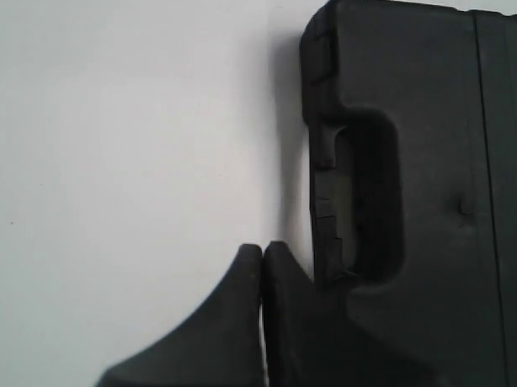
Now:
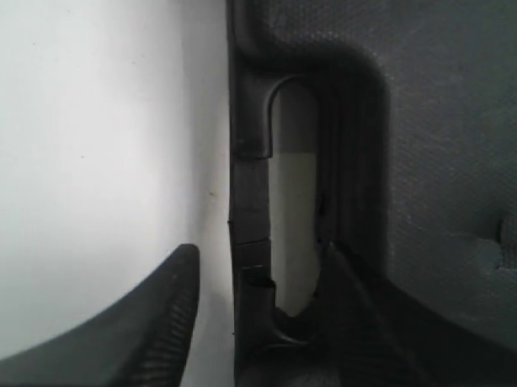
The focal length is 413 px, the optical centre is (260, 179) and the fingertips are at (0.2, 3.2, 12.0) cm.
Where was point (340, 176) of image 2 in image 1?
[372, 180]
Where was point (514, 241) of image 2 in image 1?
[469, 212]
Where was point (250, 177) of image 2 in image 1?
[323, 180]
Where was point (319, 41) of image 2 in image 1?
[364, 108]
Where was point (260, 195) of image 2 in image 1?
[330, 190]
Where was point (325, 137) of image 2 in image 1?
[361, 161]
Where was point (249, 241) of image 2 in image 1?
[324, 216]
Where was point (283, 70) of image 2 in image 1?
[342, 123]
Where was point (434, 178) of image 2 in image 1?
[424, 176]
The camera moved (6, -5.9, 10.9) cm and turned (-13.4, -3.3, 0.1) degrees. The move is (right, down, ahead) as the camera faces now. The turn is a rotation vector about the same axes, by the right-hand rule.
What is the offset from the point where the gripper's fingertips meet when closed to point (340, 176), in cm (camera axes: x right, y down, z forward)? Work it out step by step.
Match in image 1: (372, 180)
Lens distortion: small
With the camera's turn undone = (372, 180) rotated by (13.4, 3.3, -0.1) degrees = (401, 81)
Parallax in y = 81 - 176 = -95 px
Pixels from centre = 81 - 179 = -98 px
Depth = (focal length * move down - pixels from centre * move ahead) / parallax = (413 * (-5.9) - (-98) * 10.9) / (-95) = (-2436.7 - (-1068.2)) / (-95) = -1368.5 / (-95) = 14.4 cm
Right of the camera = (x - centre x) * depth / focal length = (340 - 260) * 14.4 / 413 = 2.8 cm
Down from the camera = (y - centre y) * depth / focal length = (176 - 179) * 14.4 / 413 = -0.1 cm
From the fingertips = (right, down, depth) - fingertips = (2.8, -0.1, 14.4) - (0.2, 3.2, 12.0) = (2.6, -3.3, 2.4) cm
Between the fingers? no
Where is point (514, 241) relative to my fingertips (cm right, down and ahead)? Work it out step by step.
Match in image 1: (469, 212)
Lens distortion: small
With the camera's turn undone = (469, 212) rotated by (13.4, 3.3, -0.1) degrees = (502, 114)
Parallax in y = 114 - 241 = -127 px
Pixels from centre = 114 - 179 = -65 px
Depth = (focal length * move down - pixels from centre * move ahead) / parallax = (413 * (-5.9) - (-65) * 10.9) / (-127) = (-2436.7 - (-708.5)) / (-127) = -1728.2 / (-127) = 13.6 cm
Right of the camera = (x - centre x) * depth / focal length = (514 - 260) * 13.6 / 413 = 8.4 cm
Down from the camera = (y - centre y) * depth / focal length = (241 - 179) * 13.6 / 413 = 2.0 cm
From the fingertips = (right, down, depth) - fingertips = (8.4, 2.0, 13.6) - (0.2, 3.2, 12.0) = (8.2, -1.2, 1.6) cm
Between the fingers? no
